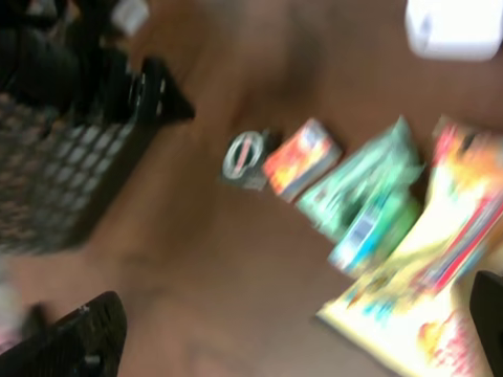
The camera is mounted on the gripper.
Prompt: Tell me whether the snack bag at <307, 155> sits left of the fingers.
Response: Nope.

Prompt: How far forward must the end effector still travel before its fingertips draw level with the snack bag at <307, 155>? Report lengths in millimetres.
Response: Approx. 270 millimetres.

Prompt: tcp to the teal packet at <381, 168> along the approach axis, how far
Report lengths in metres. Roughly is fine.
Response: Approx. 0.21 metres.

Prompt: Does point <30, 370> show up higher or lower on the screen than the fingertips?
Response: Lower.

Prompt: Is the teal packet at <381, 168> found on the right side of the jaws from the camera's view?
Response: Yep.

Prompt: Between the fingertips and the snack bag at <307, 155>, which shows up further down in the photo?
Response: The fingertips.

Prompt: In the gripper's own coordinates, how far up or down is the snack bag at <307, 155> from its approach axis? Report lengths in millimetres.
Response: Down: 48 millimetres.

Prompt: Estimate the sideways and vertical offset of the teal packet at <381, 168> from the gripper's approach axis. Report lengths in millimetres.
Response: Right: 82 millimetres / down: 38 millimetres.

